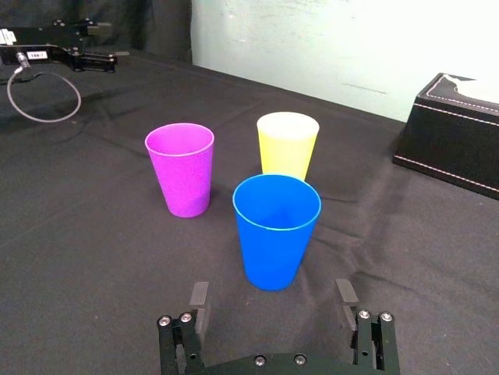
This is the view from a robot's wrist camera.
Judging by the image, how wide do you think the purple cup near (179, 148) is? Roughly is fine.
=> About 5cm
